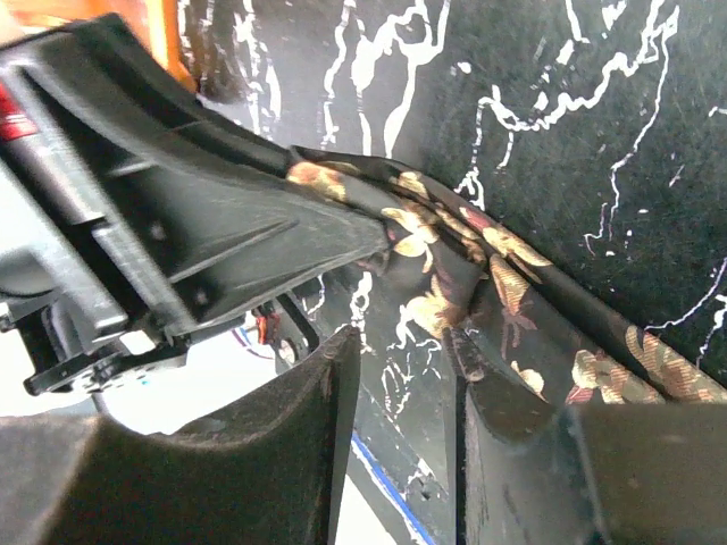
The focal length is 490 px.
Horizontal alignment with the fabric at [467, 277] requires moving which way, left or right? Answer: It's right for the fabric at [467, 277].
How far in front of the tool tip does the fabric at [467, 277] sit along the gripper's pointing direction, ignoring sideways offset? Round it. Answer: About 3 centimetres, forward only.
